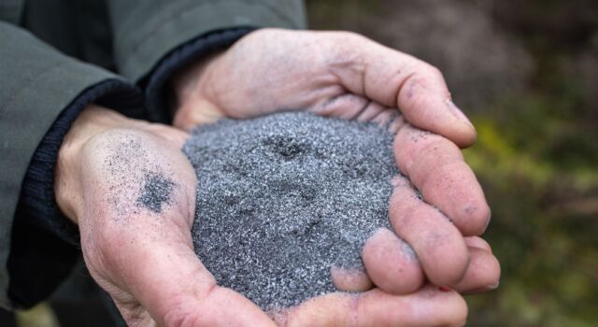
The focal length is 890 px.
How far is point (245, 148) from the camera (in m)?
0.382
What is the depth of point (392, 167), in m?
0.374
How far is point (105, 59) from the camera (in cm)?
49.1
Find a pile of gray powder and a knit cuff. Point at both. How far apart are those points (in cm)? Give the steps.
Pile of gray powder: pixel (287, 202), depth ≈ 35.4 cm
Knit cuff: pixel (47, 157), depth ≈ 37.6 cm
Difference across the image ≈ 10.4 cm
Depth difference = 37.6 - 35.4 = 2.2 cm
Straight-line distance = √(difference across the image² + depth difference²) = √(10.4² + 2.2²) = 10.6 cm
